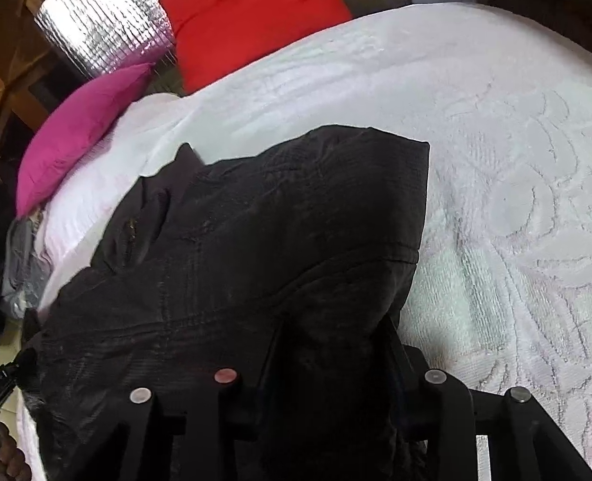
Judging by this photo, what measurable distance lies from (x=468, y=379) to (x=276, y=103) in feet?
1.015

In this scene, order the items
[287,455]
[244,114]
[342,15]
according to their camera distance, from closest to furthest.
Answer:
[287,455], [244,114], [342,15]

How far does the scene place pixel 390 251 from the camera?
11.3 cm

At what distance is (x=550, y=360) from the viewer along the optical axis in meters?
0.090

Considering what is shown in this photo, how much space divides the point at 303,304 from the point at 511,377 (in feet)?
0.354

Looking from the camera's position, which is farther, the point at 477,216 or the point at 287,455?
the point at 477,216

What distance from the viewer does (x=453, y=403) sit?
60 mm

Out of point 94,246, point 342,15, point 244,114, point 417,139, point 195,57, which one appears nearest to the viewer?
point 417,139

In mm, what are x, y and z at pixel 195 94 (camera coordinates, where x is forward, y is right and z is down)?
(484, -199, -278)

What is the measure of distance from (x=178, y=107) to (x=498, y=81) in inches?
20.17

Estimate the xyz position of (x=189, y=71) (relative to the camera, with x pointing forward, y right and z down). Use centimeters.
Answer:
(53.1, -24.4, -36.8)

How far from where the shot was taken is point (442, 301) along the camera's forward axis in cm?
13.3

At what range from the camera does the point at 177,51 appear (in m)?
0.544

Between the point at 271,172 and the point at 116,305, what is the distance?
6.61 inches

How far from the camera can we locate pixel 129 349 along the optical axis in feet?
0.592

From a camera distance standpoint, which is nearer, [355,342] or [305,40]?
[355,342]

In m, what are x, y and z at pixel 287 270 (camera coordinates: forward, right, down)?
(0.132, -0.004, 0.014)

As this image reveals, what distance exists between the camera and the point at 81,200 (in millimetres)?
470

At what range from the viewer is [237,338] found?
13.7 centimetres

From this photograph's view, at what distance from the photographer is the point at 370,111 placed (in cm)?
22.2

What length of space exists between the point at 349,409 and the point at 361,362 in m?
0.021

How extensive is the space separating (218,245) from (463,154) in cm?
16.6

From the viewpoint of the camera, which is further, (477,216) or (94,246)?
(94,246)
